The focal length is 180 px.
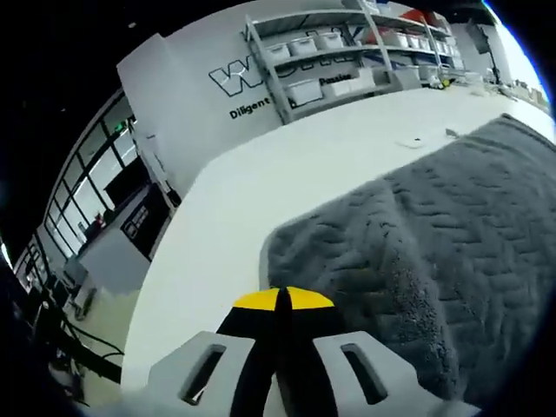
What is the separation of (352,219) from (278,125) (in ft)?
7.88

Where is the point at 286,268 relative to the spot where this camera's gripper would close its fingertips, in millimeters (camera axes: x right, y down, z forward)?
(6, -4, 15)

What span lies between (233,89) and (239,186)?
224.8 cm

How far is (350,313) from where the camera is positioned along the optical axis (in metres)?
0.09

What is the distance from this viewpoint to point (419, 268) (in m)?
0.09

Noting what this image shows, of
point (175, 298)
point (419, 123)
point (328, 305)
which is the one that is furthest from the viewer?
point (419, 123)

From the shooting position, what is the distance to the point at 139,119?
1.62 meters

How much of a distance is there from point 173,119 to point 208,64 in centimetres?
84.6

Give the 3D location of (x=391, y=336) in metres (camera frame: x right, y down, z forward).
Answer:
(0.058, 0.068, 0.067)

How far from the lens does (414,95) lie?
0.54m

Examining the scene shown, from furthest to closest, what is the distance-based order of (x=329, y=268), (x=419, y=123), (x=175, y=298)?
(x=419, y=123) → (x=175, y=298) → (x=329, y=268)

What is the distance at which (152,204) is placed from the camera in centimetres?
175.6

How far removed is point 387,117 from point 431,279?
0.43 m

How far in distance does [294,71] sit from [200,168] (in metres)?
1.81

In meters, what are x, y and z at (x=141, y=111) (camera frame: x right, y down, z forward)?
(-1.786, -1.229, 1.583)

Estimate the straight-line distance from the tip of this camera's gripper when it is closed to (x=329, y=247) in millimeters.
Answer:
47

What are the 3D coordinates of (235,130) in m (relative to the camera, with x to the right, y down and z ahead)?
(-0.594, -1.004, 2.186)

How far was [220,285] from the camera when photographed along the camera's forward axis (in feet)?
0.50

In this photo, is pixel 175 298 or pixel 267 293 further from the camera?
pixel 175 298

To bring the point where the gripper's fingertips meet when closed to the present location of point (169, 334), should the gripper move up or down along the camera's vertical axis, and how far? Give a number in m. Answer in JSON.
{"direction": "down", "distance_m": 0.066}

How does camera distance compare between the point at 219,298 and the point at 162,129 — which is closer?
the point at 219,298

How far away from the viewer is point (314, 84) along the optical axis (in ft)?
5.89

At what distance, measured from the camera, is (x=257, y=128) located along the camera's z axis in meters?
2.24

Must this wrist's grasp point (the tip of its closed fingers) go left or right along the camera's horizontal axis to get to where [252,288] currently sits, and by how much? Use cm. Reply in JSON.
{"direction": "left", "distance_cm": 2.1}

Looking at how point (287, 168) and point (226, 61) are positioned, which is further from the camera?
point (226, 61)

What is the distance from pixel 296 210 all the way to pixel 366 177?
3.60 inches

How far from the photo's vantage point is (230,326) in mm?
66
